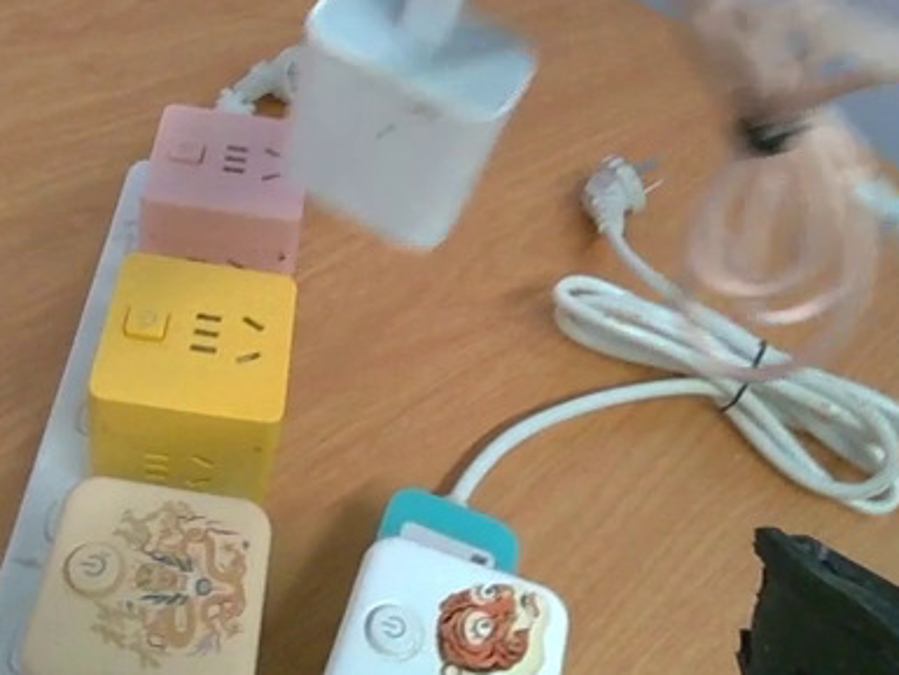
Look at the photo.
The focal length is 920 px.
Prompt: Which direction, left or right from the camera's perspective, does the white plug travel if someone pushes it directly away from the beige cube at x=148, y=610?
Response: right

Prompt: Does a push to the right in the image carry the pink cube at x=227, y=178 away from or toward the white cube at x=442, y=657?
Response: toward

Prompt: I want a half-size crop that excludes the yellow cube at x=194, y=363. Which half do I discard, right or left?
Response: left

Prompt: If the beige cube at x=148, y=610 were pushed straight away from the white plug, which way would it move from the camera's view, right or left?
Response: left

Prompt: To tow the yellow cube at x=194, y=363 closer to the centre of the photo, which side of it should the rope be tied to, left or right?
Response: right

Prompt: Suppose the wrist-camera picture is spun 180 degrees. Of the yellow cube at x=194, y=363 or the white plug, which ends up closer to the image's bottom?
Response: the white plug

